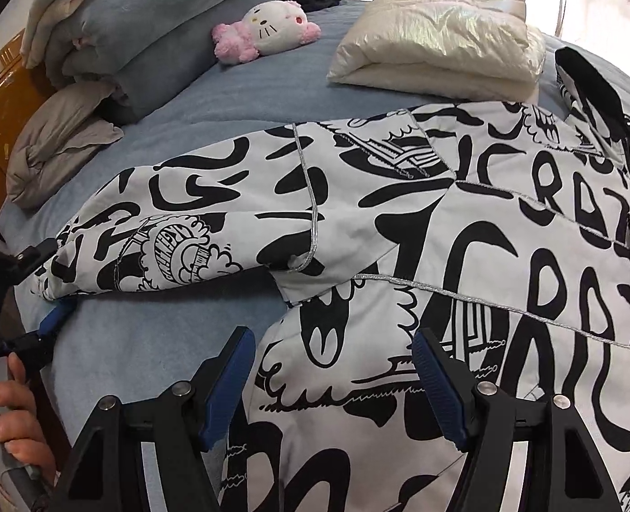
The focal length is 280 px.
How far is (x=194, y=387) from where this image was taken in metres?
0.075

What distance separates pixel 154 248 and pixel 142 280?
31 mm

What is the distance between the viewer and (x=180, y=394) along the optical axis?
0.233 feet

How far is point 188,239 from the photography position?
192mm

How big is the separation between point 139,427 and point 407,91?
0.461m

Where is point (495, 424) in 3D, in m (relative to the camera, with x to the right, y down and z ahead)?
(0.048, 0.045, 0.054)

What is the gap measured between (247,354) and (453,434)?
0.082 meters

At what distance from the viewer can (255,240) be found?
0.610 feet

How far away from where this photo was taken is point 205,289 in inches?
8.32

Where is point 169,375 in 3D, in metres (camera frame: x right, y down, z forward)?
(-0.110, 0.089, 0.177)

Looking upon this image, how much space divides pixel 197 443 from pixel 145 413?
2.1 cm

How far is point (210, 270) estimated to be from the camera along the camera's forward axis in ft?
0.622

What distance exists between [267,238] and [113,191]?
216mm

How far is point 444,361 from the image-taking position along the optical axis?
0.087 m

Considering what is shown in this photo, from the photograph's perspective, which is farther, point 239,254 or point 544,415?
point 239,254

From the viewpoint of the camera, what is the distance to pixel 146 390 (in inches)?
6.76

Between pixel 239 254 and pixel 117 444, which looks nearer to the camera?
pixel 117 444

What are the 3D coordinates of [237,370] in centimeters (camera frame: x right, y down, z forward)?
(-2.9, 4.2, 9.4)

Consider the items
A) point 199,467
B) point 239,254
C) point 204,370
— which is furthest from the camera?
point 239,254

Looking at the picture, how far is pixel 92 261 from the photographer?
21.0 centimetres

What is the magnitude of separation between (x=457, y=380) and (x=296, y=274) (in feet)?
0.427

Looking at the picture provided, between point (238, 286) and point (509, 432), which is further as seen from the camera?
point (238, 286)

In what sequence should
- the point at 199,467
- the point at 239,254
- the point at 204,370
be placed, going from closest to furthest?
the point at 199,467
the point at 204,370
the point at 239,254
